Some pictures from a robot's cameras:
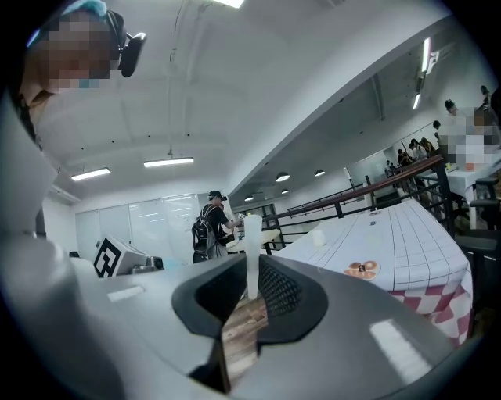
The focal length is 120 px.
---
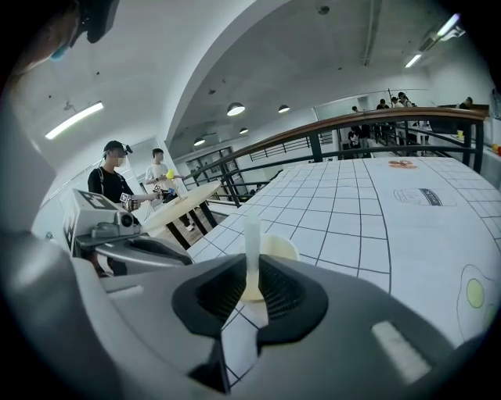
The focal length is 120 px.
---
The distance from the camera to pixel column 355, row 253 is 0.5 ft.
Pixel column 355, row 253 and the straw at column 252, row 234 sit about 0.6 ft from each other.
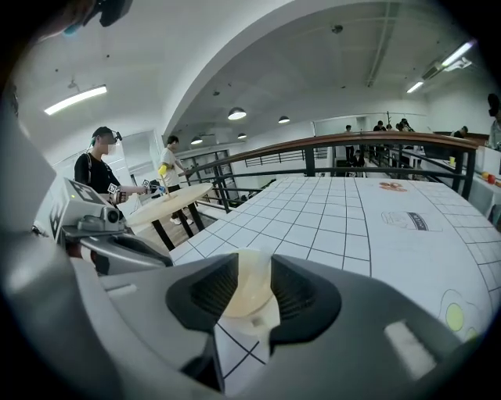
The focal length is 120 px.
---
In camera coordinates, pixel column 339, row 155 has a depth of 15.2 ft.
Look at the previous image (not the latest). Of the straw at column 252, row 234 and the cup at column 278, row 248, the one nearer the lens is the straw.
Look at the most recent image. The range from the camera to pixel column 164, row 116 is 6.9 ft.
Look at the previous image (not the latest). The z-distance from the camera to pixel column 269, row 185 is 1.8 ft.
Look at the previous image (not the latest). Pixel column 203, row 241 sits 1.1 ft from the camera.
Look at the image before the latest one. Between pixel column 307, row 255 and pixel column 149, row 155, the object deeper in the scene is pixel column 149, row 155.
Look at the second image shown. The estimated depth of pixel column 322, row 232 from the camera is 0.7 ft.
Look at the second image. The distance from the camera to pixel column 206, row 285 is 0.2 ft.
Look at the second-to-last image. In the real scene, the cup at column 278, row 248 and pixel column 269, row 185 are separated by 1.5 ft, point to point.
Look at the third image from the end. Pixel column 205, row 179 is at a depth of 12.9 ft.
